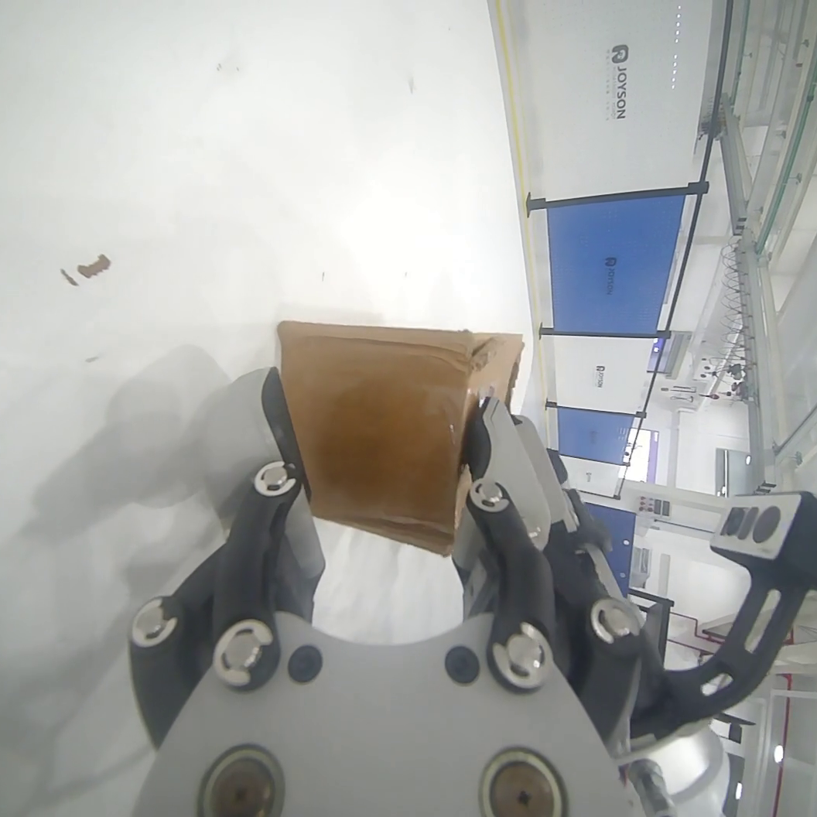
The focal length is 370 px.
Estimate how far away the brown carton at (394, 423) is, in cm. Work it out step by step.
Physical size ≈ 7.1 cm
Endpoints: (389, 537), (400, 328)
Size in pixels = sqrt((400 - 389)^2 + (537 - 328)^2) = 209 px
Distance from the camera = focal length * physical size / size in pixels = 370 * 7.1 / 209 = 12.6 cm
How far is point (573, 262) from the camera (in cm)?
326.4
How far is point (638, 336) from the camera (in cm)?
364.5
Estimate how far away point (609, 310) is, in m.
3.517
